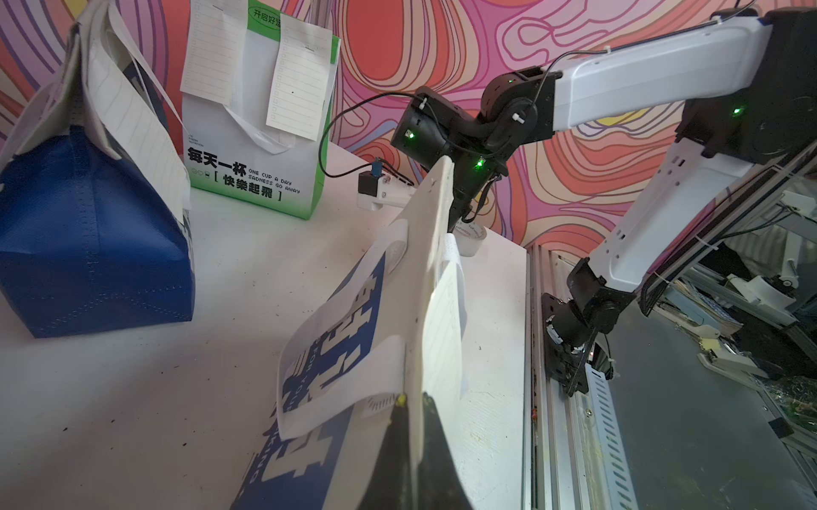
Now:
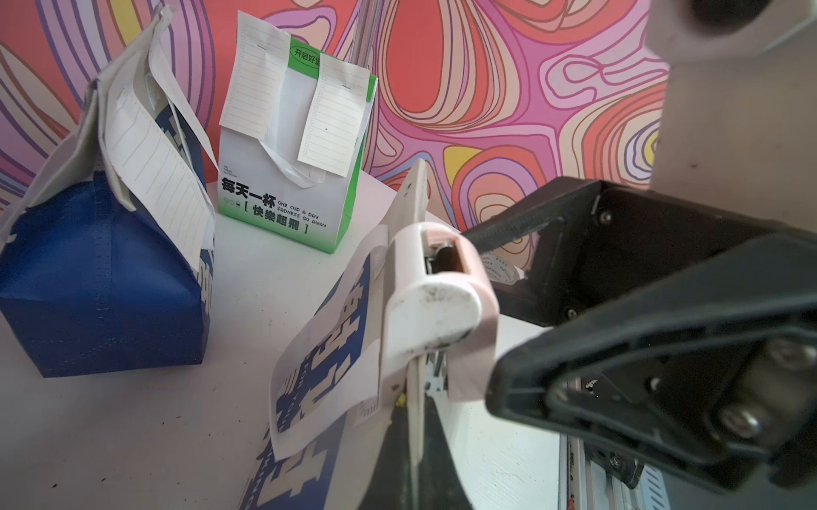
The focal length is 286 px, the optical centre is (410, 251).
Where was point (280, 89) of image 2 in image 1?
[242, 51]
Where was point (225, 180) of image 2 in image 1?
[191, 150]
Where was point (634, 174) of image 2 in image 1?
[585, 131]
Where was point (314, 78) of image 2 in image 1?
[276, 40]
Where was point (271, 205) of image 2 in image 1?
[242, 174]
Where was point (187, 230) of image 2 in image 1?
[168, 184]
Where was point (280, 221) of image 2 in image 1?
[253, 189]
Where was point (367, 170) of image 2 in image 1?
[336, 141]
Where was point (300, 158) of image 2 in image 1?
[269, 123]
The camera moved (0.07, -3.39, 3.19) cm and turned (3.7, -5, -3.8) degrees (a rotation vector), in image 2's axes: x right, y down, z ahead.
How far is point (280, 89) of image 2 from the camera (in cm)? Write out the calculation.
In image 1: (242, 51)
Lens distortion: small, but non-square pixels can throw off triangulation
Depth: about 40.0 cm
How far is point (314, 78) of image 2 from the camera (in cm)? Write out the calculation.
In image 1: (276, 40)
Lens distortion: small, but non-square pixels can throw off triangulation
Depth: about 40.0 cm
